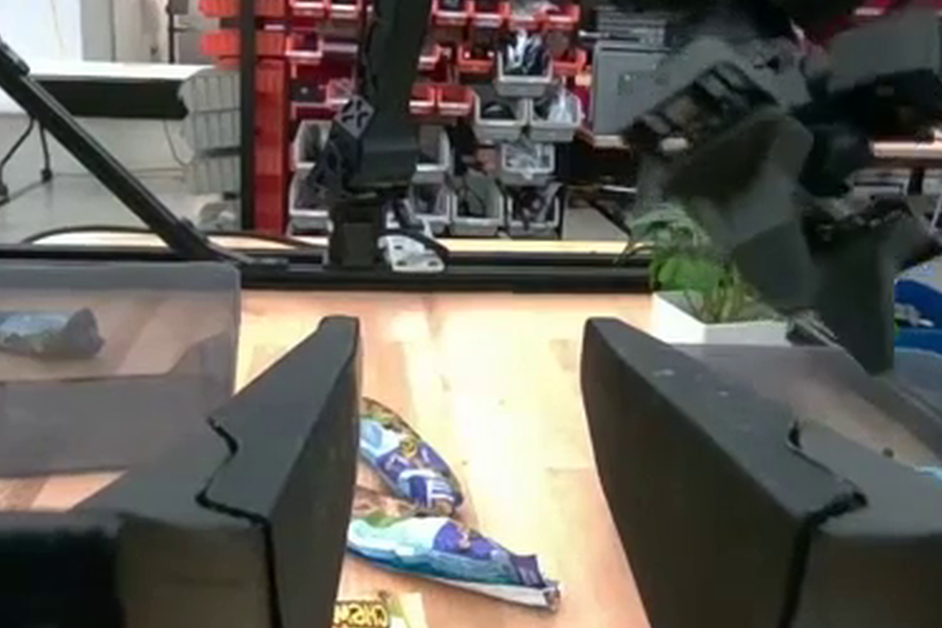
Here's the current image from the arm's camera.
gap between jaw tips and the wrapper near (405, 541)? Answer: Estimated at 11.9 in.
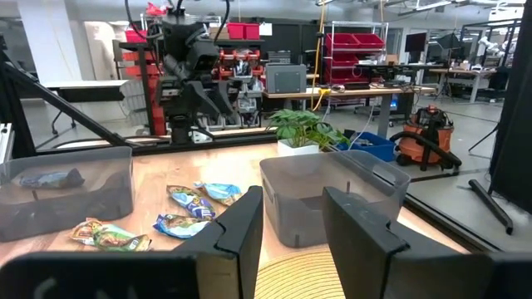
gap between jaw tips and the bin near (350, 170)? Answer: Estimated at 15.9 in.
